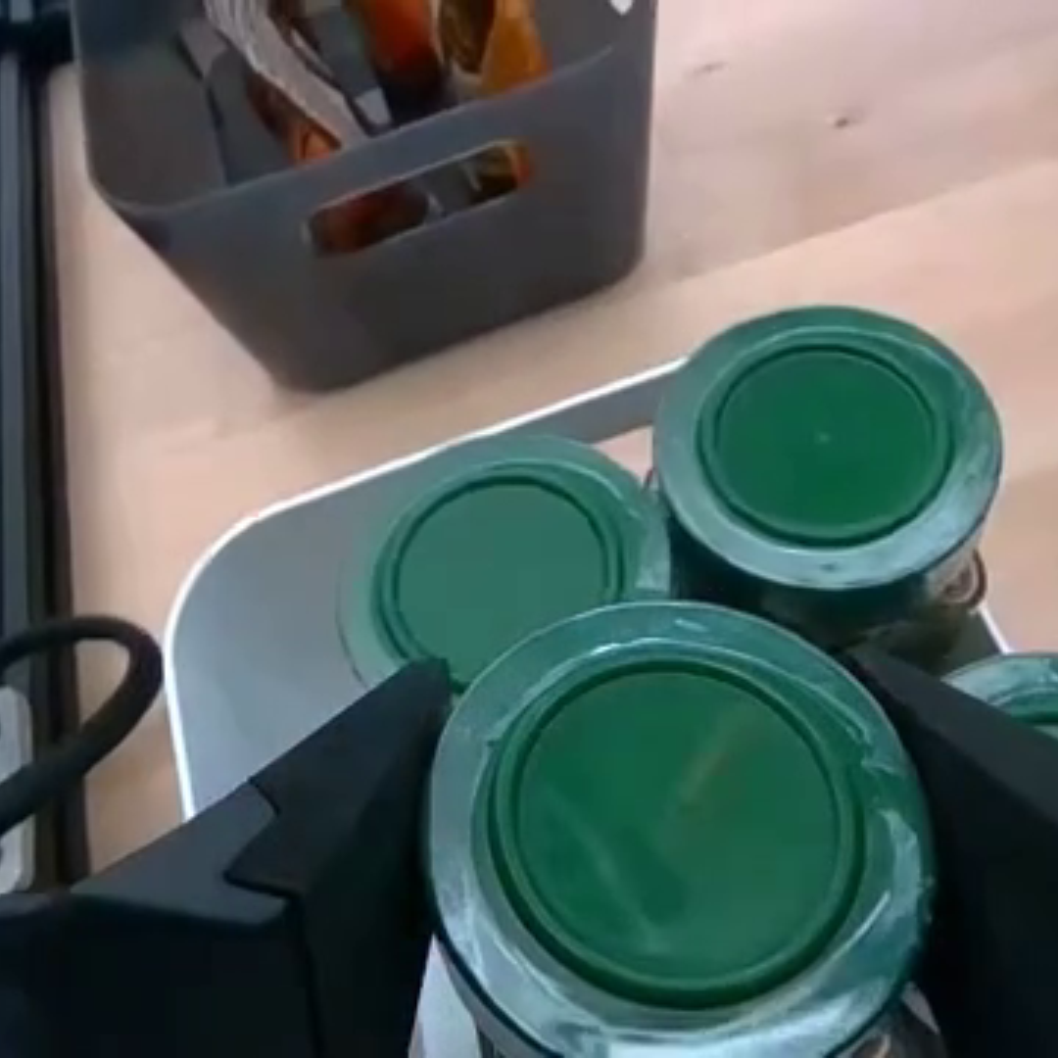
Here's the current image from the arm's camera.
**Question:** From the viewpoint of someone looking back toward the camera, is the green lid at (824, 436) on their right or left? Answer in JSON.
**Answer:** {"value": "left"}

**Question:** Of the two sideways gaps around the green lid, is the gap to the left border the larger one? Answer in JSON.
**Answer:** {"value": "yes"}

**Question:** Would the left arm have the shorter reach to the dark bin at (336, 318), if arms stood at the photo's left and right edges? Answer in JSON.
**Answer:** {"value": "yes"}

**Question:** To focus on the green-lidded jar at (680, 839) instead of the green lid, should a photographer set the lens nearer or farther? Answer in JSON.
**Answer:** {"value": "nearer"}

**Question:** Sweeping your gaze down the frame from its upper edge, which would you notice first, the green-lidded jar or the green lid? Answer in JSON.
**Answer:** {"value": "the green lid"}

